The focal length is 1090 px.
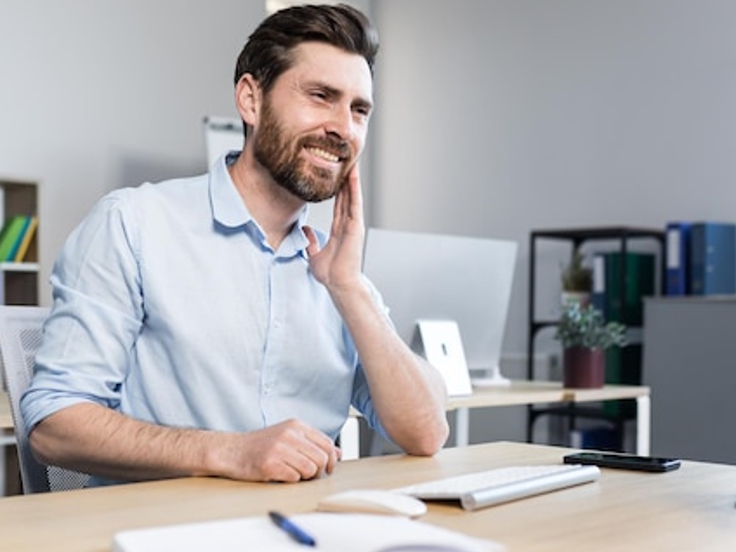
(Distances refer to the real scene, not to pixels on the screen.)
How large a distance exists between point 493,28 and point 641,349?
200 centimetres

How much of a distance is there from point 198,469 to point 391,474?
0.27 meters

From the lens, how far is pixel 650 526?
1167mm

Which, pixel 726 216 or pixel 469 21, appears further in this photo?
pixel 469 21

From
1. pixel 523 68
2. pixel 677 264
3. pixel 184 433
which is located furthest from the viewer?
pixel 523 68

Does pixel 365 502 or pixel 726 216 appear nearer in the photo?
pixel 365 502

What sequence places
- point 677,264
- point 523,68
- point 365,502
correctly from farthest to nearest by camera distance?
point 523,68 → point 677,264 → point 365,502

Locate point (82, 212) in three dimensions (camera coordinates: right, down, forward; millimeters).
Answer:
(-1347, -299, 5103)

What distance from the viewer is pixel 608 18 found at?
5261mm

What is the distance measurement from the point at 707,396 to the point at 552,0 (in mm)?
2355

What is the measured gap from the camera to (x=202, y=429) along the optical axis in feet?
5.14

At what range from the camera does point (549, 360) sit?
5382 millimetres

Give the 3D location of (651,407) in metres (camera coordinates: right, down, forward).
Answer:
(1.11, 0.51, 4.26)

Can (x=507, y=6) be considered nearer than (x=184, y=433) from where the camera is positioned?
No

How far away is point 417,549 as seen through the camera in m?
0.91

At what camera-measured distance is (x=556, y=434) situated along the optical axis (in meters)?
5.31

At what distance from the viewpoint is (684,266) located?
180 inches

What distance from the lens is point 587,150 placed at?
5.29 m

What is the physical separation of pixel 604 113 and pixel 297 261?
3751 millimetres

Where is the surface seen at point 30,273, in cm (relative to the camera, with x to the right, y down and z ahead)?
(-144, -1, 461)

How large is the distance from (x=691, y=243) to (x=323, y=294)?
3.14 metres

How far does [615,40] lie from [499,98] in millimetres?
733

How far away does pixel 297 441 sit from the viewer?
4.63ft
